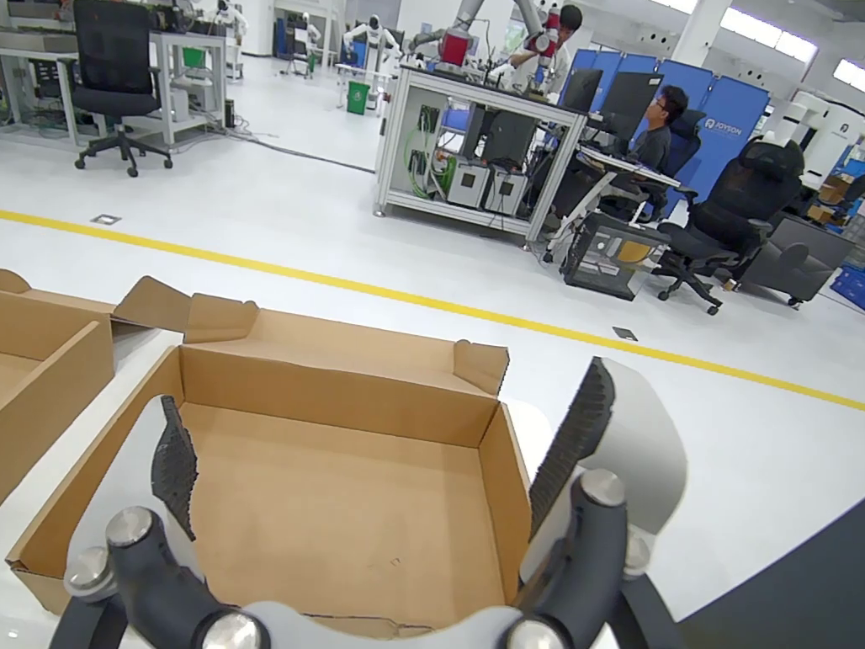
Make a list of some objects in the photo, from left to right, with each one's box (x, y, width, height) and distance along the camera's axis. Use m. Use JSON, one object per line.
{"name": "open cardboard box", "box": [8, 295, 522, 343], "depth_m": 0.373}
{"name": "silver metal bolt", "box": [65, 546, 45, 45], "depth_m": 0.077}
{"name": "silver metal bolt", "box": [105, 506, 49, 41], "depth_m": 0.078}
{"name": "green trash bin", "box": [347, 81, 22, 34], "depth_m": 5.553}
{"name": "black computer monitor", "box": [560, 68, 43, 46], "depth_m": 2.876}
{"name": "silver metal bolt", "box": [580, 469, 45, 38], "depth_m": 0.080}
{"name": "black computer monitor", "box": [600, 72, 63, 73], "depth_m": 2.333}
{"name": "black office chair", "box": [653, 141, 151, 174], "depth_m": 2.852}

